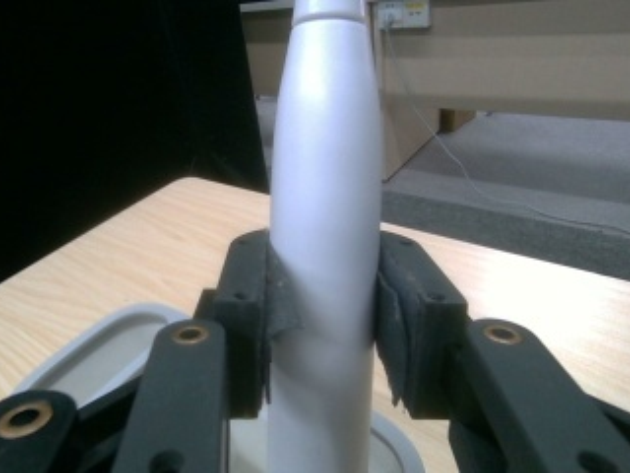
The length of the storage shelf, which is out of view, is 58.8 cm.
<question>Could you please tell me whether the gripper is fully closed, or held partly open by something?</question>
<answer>Partly open, around an object</answer>
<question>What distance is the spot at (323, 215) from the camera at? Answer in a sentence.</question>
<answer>The spot at (323, 215) lies at roughly 8.6 cm from the camera.</answer>
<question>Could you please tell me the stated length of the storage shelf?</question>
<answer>58.8 cm</answer>
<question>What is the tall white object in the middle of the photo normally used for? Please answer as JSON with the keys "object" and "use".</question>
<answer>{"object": "bottle", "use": "holding drinks"}</answer>
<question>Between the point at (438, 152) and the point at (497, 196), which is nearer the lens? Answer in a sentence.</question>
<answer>Comparing the point at (497, 196) and the point at (438, 152), the smaller distance from the camera belongs to the point at (497, 196).</answer>
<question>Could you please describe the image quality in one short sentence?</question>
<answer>The image is somewhat soft and grainy, with a bright glare on the right side of the table.</answer>
